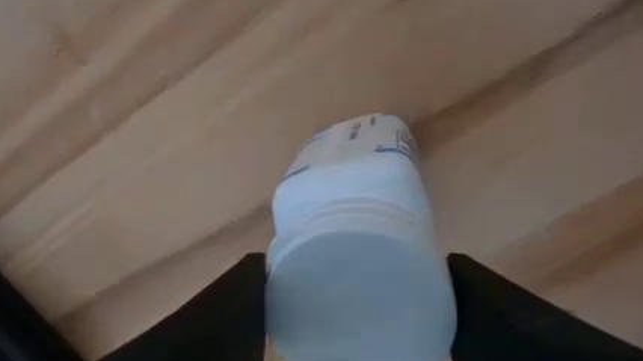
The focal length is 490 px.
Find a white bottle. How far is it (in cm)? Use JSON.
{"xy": [361, 284], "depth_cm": 8.9}
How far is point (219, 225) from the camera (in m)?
0.186
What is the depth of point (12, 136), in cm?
18.4
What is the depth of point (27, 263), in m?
0.205
